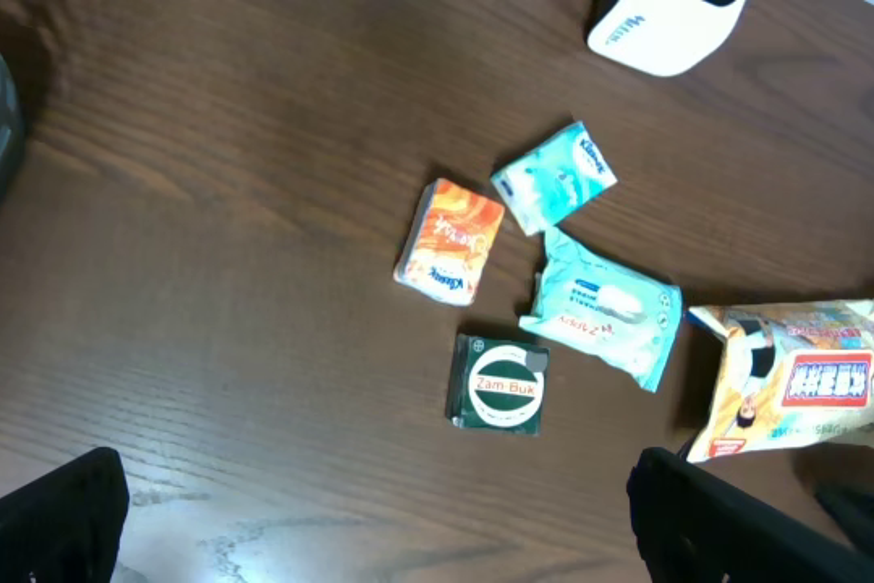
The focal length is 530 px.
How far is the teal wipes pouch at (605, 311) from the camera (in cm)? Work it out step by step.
Physical span ≈ 11.2 cm
Edge pixels: (538, 279), (672, 343)
Span in the image = √((672 − 538)² + (343 − 279)²) = 148 px
Depth = focal length × physical span ÷ span in the image = 530 × 11.2 ÷ 148 = 40.1 cm
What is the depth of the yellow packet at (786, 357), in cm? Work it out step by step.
Physical span ≈ 10.7 cm
Edge pixels: (783, 304), (791, 445)
Span in the image = √((791 − 783)² + (445 − 304)²) = 141 px
Depth = focal length × physical span ÷ span in the image = 530 × 10.7 ÷ 141 = 40.2 cm
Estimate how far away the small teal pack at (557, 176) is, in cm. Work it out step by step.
Physical span ≈ 7.6 cm
Edge pixels: (511, 208), (598, 150)
Span in the image = √((598 − 511)² + (208 − 150)²) = 105 px
Depth = focal length × physical span ÷ span in the image = 530 × 7.6 ÷ 105 = 38.4 cm
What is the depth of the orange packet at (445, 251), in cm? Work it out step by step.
Physical span ≈ 7.5 cm
Edge pixels: (429, 295), (468, 191)
Span in the image = √((468 − 429)² + (295 − 191)²) = 111 px
Depth = focal length × physical span ÷ span in the image = 530 × 7.5 ÷ 111 = 35.8 cm
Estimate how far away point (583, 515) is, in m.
0.399
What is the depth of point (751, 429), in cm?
39.0
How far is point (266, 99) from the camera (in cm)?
35.4
